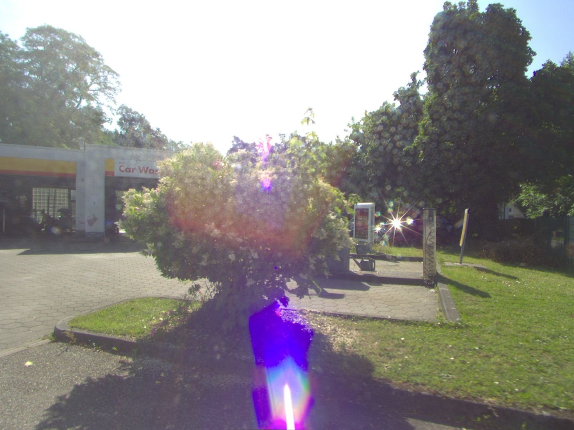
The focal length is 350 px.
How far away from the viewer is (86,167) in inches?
722

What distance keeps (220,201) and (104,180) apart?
51.7 feet

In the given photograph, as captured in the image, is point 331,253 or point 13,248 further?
point 13,248

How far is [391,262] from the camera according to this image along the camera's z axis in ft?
36.4

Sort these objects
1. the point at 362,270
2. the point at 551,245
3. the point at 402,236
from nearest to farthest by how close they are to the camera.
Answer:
the point at 362,270 < the point at 551,245 < the point at 402,236

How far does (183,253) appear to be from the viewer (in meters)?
3.68

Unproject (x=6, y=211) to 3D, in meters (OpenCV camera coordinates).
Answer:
(-16.35, -0.22, 19.66)

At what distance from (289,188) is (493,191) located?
49.7ft

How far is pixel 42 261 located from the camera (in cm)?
1009

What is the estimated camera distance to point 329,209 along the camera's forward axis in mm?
3483

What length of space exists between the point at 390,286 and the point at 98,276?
666 centimetres

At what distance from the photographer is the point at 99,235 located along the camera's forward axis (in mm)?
16835

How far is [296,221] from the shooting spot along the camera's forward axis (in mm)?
3619

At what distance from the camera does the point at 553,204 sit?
117ft

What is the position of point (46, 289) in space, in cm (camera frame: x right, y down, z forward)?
(-480, 143, 673)

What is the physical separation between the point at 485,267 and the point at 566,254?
3.18 meters

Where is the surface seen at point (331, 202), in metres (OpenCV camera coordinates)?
(0.43, -0.12, 3.49)

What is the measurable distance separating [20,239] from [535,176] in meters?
21.6

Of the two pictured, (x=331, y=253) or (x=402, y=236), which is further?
(x=402, y=236)

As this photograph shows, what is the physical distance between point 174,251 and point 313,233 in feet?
5.17

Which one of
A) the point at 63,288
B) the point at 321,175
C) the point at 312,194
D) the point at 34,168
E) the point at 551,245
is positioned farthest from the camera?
the point at 34,168

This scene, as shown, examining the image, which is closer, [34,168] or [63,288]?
[63,288]

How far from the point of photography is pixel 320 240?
3.90 metres
